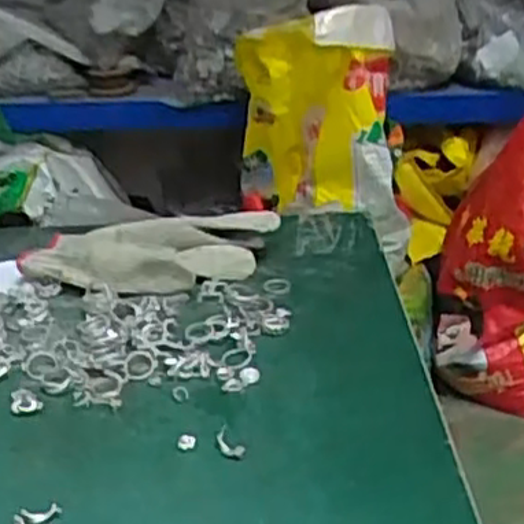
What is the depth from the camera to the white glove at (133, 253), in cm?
68.3
